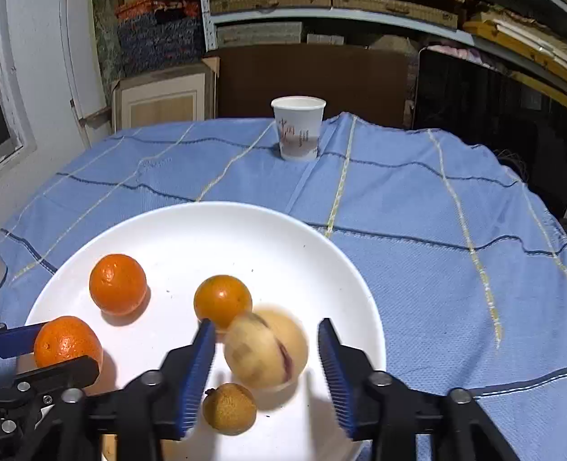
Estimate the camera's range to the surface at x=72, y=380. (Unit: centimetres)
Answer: Approximately 9.3 centimetres
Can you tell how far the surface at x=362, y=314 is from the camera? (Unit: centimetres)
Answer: Approximately 15.9 centimetres
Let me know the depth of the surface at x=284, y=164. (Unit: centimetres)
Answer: Approximately 38.3 centimetres
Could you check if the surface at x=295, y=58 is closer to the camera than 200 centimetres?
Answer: Yes
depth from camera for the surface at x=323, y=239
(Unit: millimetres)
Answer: Approximately 204 millimetres
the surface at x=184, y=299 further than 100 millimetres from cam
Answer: Yes
